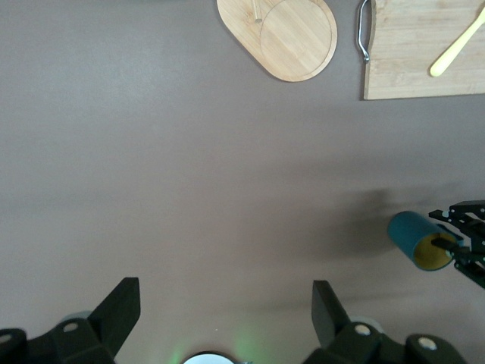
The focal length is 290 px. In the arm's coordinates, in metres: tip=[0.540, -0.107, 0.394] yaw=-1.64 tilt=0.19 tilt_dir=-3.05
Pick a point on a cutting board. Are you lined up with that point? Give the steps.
Cutting board: pixel (289, 34)
Spot straight below the gripper: (232, 160)
Error right in the picture: about 0.098 m
Error up in the picture: about 0.211 m
Picture right, in the arm's axes = (cos(yaw), sin(yaw)) = (cos(-1.64), sin(-1.64)) = (-0.069, -0.998)
Picture up, in the arm's axes = (-sin(yaw), cos(yaw)) = (0.998, -0.069)
Move = error right * picture right + error up * picture up = 0.098 * (-0.069, -0.998) + 0.211 * (0.998, -0.069) = (0.204, -0.112) m
Goal = tip + move = (0.540, -0.107) + (0.204, -0.112) = (0.744, -0.219) m
Distance to move = sqrt(0.204^2 + (-0.112)^2) = 0.233 m
Lined up (within 0.02 m)? 0.233 >= 0.02, so no
